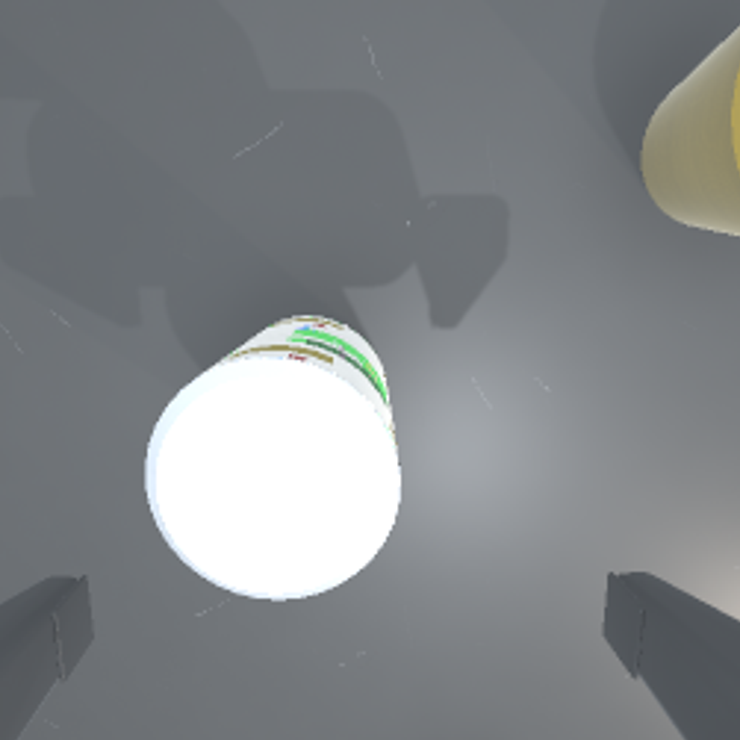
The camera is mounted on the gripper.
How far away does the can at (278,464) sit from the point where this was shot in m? Approximately 0.157 meters.
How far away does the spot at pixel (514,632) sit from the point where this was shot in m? Approximately 0.298 meters.
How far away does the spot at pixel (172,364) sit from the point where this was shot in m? Approximately 0.276 meters.
